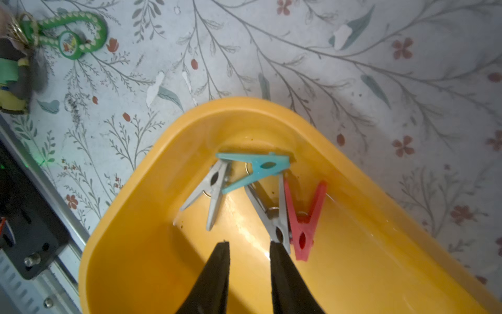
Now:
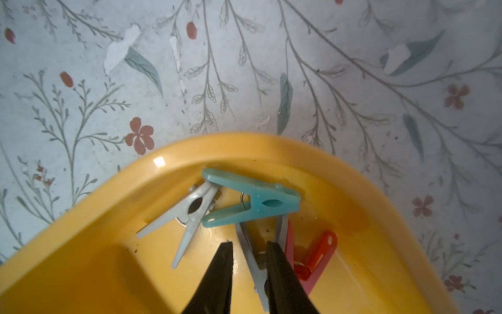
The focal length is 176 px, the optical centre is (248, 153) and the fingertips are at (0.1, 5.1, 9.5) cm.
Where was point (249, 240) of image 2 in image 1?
[260, 201]
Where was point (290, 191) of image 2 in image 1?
[281, 154]
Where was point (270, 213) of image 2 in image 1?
[268, 173]
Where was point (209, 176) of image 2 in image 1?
[219, 154]
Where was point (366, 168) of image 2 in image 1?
[342, 125]
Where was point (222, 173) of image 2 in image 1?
[229, 152]
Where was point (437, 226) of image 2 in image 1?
[424, 161]
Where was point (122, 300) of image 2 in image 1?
[177, 265]
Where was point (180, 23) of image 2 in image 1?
[187, 62]
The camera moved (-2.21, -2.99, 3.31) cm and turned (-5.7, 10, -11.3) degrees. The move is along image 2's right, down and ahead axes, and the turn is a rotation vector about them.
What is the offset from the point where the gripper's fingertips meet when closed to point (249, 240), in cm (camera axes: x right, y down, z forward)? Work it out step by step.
In image 1: (260, 201)
Lens distortion: small
Corrected for the turn = (260, 201) rotated by (5.7, -10, 11.3) degrees = (222, 181)
Shift in y = 181 - 240 = -59 px
Pixels from centre = 181 - 153 = 28 px
Depth = (focal length · move down - pixels from centre · move ahead) / shift = (176 · (-2.99) - 28 · 3.31) / (-59) = (-526.24 - 92.68) / (-59) = -618.92 / (-59) = 10.5 cm
Right of the camera ≈ 0.0 cm
Down from the camera ≈ 4.8 cm
From the fingertips = (right, down, depth) - fingertips = (0.0, 4.8, 10.5) - (0.1, 5.1, 9.5) = (-0.1, -0.3, 1.0) cm
Between the fingers? maybe
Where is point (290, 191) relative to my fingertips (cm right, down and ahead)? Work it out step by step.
In image 1: (281, 154)
Lens distortion: small
Corrected for the turn = (281, 154) rotated by (5.7, -10, 11.3) degrees = (251, 140)
Shift in y = 140 - 191 = -51 px
Pixels from centre = 140 - 153 = -13 px
Depth = (focal length · move down - pixels from centre · move ahead) / shift = (176 · (-2.99) - (-13) · 3.31) / (-51) = (-526.24 - (-43.03)) / (-51) = -483.21 / (-51) = 9.5 cm
Right of the camera ≈ 2.3 cm
Down from the camera ≈ 1.9 cm
From the fingertips = (right, down, depth) - fingertips = (2.3, 1.9, 9.5) - (0.1, 5.1, 9.5) = (2.2, -3.2, 0.0) cm
Between the fingers? no
